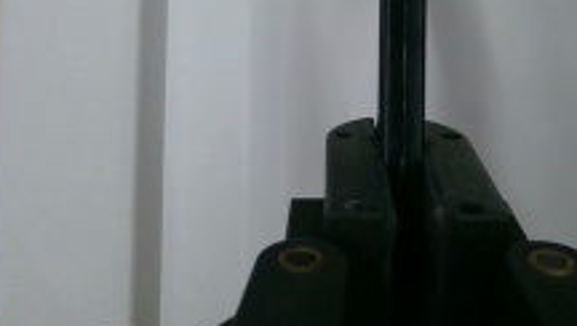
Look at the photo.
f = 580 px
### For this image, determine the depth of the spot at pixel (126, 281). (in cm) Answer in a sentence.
Looking through the camera, the spot at pixel (126, 281) is about 17.7 cm away.

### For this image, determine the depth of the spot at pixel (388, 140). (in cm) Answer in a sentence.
Looking through the camera, the spot at pixel (388, 140) is about 9.2 cm away.

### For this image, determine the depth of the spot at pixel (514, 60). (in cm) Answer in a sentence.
Looking through the camera, the spot at pixel (514, 60) is about 15.8 cm away.

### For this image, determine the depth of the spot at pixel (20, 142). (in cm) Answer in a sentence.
Looking through the camera, the spot at pixel (20, 142) is about 17.7 cm away.

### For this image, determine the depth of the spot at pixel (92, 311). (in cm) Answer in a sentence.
Looking through the camera, the spot at pixel (92, 311) is about 17.7 cm away.

